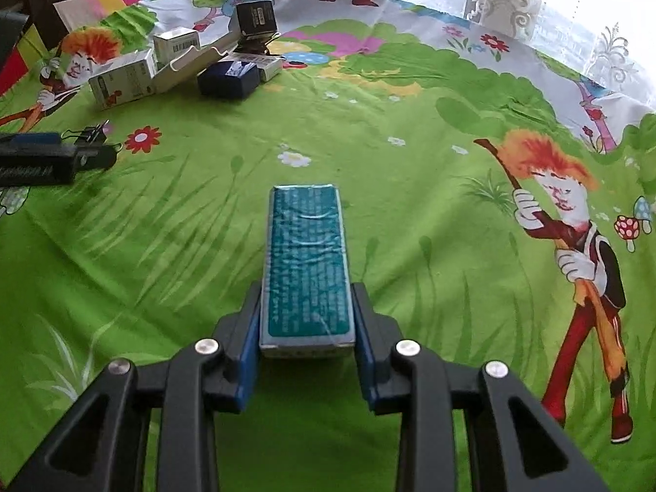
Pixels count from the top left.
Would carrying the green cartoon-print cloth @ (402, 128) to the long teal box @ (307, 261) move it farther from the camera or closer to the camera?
closer
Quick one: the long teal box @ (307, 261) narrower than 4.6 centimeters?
yes
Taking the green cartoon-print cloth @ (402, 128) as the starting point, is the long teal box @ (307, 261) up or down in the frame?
down
